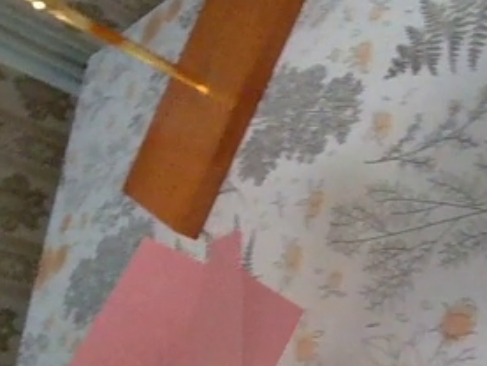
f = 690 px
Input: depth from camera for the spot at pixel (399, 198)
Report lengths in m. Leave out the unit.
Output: 0.357
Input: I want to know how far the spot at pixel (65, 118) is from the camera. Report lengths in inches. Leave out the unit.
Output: 35.0
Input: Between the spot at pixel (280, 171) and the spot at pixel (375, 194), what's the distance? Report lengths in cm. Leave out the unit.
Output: 9.5
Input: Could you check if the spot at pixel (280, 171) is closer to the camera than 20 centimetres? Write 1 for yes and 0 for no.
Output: 0
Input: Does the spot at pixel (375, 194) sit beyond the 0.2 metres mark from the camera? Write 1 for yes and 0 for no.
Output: 1
